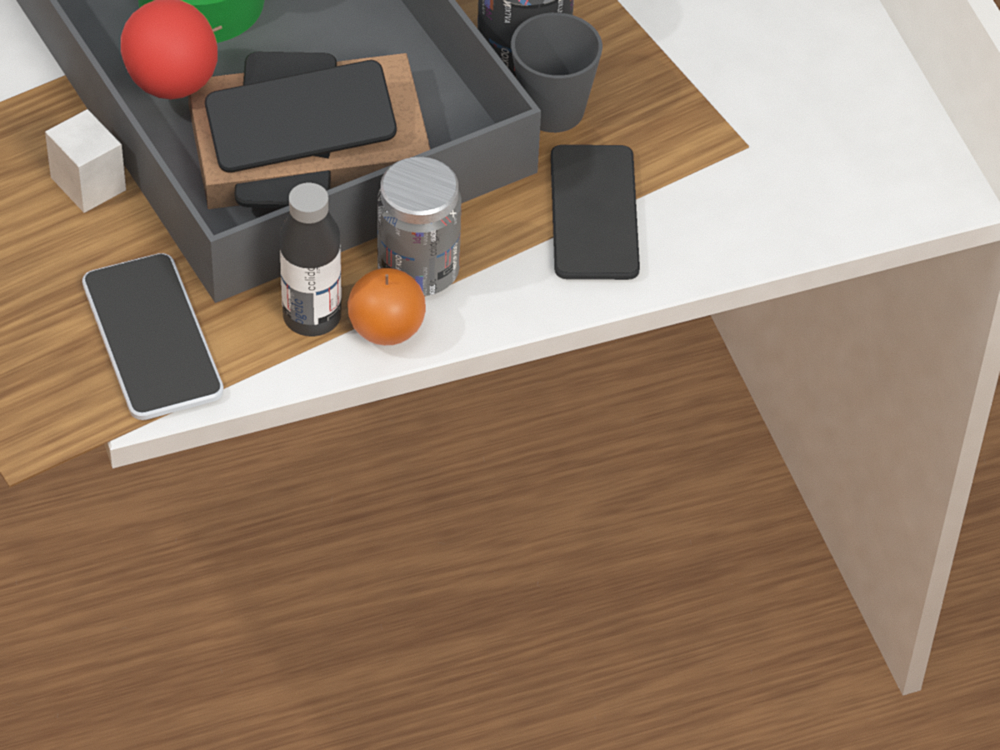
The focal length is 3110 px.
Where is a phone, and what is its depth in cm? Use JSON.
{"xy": [152, 337], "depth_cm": 246.9}
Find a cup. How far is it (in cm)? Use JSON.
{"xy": [557, 66], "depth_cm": 264.3}
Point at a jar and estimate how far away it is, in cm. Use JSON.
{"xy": [420, 222], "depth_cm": 243.9}
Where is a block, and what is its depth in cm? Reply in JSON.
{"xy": [85, 161], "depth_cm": 251.8}
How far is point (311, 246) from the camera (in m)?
2.40
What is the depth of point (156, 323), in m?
2.48
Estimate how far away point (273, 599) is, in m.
3.19
